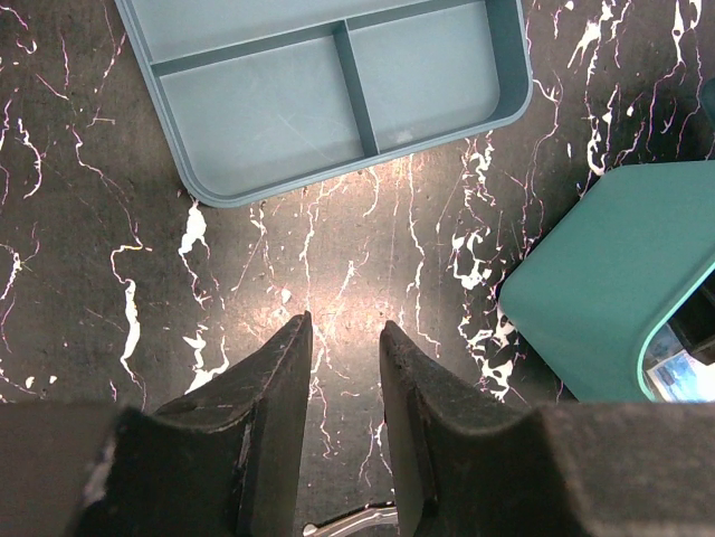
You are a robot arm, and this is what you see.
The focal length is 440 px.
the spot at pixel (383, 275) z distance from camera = 30 cm.
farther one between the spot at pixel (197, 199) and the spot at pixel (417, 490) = The spot at pixel (197, 199).
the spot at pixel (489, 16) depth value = 28 cm.
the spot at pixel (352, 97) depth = 26 cm.
